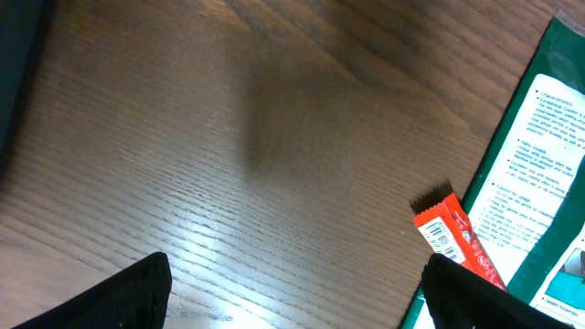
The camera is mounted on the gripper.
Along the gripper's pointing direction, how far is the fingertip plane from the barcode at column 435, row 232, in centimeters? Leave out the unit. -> 8.3
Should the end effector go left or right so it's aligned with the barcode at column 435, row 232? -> right
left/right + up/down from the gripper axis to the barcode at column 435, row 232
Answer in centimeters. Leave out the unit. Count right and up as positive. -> [9.2, -5.2]
